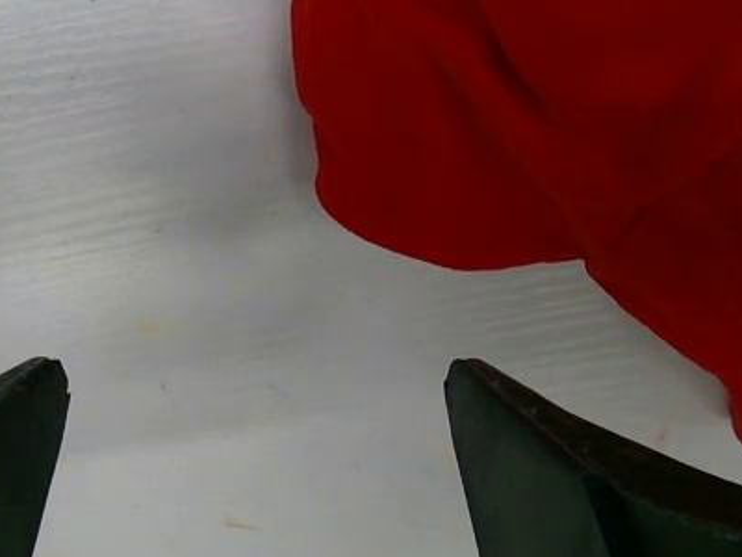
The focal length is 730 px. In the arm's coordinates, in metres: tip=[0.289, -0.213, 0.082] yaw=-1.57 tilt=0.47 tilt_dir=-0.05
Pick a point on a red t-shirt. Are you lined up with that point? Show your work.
Red t-shirt: pixel (588, 49)
Spot straight below the gripper: (257, 251)
Gap right in the image ~ 0.058 m
Gap up in the image ~ 0.063 m
Image right, in the arm's axes = (cos(yaw), sin(yaw)) = (cos(-1.57), sin(-1.57)) = (0.001, -1.000)
Image up, in the arm's axes = (-sin(yaw), cos(yaw)) = (1.000, 0.001)
Move = gap right * image right + gap up * image up = 0.058 * (0.001, -1.000) + 0.063 * (1.000, 0.001) = (0.063, -0.058) m
Goal = tip + move = (0.289, -0.213) + (0.063, -0.058) = (0.352, -0.271) m
Distance to move = sqrt(0.063**2 + (-0.058)**2) = 0.086 m
Lined up (within 0.02 m)? 0.086 >= 0.02, so no
